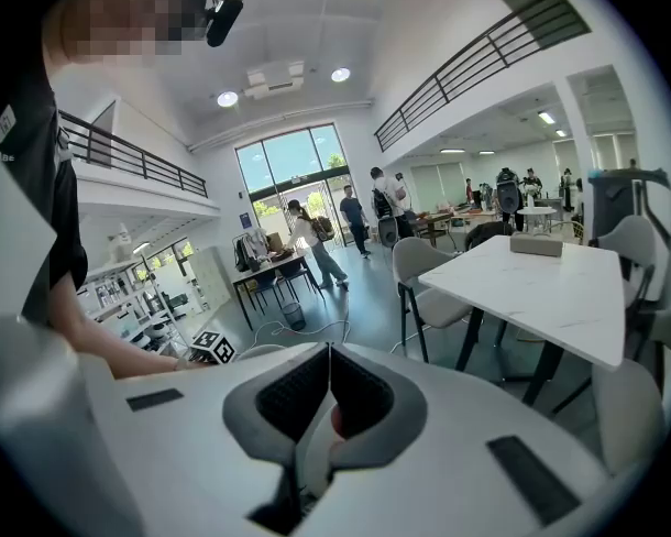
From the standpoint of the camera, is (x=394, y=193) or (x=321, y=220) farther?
(x=321, y=220)

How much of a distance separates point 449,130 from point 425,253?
365.4 cm

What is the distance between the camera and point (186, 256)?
4072 millimetres

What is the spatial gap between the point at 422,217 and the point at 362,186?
2.908 m

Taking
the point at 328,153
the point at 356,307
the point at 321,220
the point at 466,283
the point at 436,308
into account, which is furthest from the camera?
the point at 328,153

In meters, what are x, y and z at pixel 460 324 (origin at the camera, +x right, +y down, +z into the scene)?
(1.042, 0.468, 1.174)

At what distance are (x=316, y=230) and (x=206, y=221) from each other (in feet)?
13.291

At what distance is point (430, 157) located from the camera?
4470 millimetres

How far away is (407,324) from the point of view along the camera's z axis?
142.8 centimetres

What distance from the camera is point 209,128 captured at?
10.619 ft

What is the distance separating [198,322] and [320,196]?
4919 millimetres

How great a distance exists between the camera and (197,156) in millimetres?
3683

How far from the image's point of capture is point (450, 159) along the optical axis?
14.377 feet

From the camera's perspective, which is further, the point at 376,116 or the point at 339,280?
the point at 376,116

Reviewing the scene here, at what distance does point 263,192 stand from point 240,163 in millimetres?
1238

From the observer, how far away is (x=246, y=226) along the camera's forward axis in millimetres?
4565

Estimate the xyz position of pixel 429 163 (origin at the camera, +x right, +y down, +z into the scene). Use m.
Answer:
(3.141, -3.467, 4.548)

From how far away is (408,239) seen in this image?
1.112m

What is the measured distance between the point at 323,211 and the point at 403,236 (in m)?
3.494

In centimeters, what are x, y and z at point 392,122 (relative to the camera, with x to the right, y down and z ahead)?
(169.2, -427.9, 380.6)

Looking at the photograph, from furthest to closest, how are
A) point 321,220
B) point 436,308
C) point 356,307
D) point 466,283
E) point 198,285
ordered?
point 198,285 > point 321,220 > point 356,307 > point 436,308 > point 466,283

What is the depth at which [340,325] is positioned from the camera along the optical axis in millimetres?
1735

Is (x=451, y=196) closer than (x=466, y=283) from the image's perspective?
No
